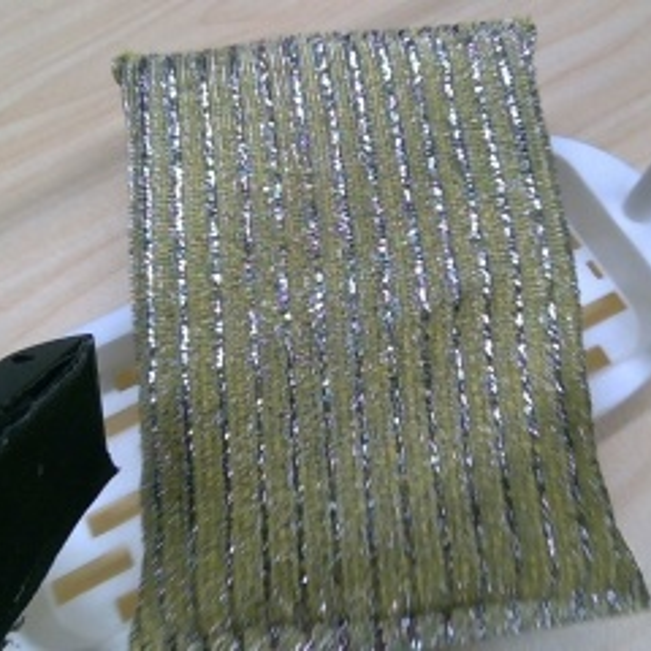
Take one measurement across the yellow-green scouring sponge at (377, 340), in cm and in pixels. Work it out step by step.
Physical span ~ 8.3 cm
Edges: (138, 357), (579, 327)
Apparent span = sqrt((579 - 138)**2 + (357 - 327)**2) = 442 px
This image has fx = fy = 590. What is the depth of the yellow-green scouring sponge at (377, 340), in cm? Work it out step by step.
Distance from the camera = focal length * physical span / apparent span = 590 * 8.3 / 442 = 11.1 cm
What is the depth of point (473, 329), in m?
0.111
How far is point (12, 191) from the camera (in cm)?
16.6
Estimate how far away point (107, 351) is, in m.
0.129
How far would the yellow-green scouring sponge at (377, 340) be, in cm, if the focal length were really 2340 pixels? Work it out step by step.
Distance from the camera = focal length * physical span / apparent span = 2340 * 8.3 / 442 = 43.9 cm
